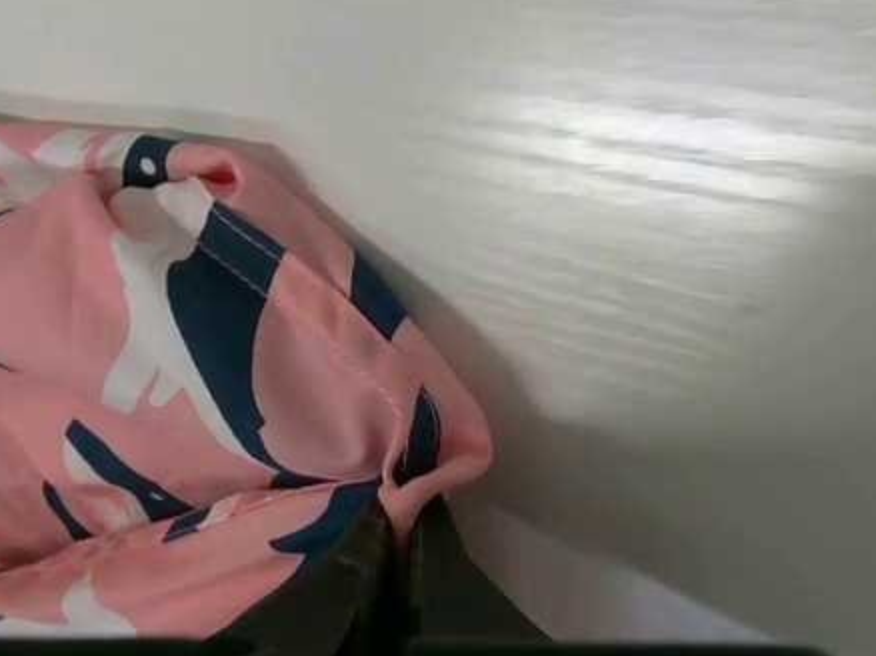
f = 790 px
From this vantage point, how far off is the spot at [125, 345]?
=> 16.8 cm
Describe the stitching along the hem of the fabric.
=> Thin, light-coloured stitch lines
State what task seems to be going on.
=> A gripper seems to be handling a garment or cloth, perhaps to fold or move it.
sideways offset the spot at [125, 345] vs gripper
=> Left by 6.3 cm
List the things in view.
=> There is a pink, navy and white patterned piece of fabric, a pale shiny surface and the dark jaws of a gripper.
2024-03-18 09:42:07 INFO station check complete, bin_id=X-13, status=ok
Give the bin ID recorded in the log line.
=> The bin ID recorded is X-13.
